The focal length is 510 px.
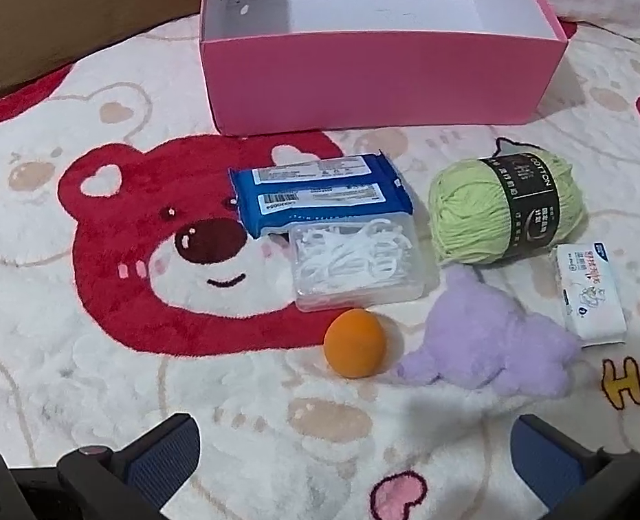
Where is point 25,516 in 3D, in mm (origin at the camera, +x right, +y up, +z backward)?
(-48, -39, -64)

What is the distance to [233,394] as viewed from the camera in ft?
1.040

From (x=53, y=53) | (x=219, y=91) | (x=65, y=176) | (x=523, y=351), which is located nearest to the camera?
(x=523, y=351)

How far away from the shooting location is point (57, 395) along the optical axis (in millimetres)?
316

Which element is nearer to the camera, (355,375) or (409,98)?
(355,375)

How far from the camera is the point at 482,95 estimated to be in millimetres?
405

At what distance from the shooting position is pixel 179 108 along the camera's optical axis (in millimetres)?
444

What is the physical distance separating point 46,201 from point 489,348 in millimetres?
373

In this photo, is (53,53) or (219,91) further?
(53,53)

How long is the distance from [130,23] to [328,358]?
0.406 m

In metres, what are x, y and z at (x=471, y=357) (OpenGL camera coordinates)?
(0.091, -0.058, -0.295)

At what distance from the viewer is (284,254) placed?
379mm

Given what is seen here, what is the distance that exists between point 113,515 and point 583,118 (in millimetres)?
513

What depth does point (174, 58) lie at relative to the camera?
18.62 inches

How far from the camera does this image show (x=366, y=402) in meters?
0.312

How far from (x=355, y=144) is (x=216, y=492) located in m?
0.296

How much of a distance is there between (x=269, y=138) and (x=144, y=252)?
145 millimetres

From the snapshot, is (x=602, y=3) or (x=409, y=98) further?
(x=602, y=3)

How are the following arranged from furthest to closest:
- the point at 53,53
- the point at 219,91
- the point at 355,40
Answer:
1. the point at 53,53
2. the point at 219,91
3. the point at 355,40

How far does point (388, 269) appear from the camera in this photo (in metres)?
0.351

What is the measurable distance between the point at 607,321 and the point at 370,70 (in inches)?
10.08

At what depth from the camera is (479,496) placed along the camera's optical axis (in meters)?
0.281

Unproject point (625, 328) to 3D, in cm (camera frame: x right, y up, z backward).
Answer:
(22.1, -4.6, -32.2)
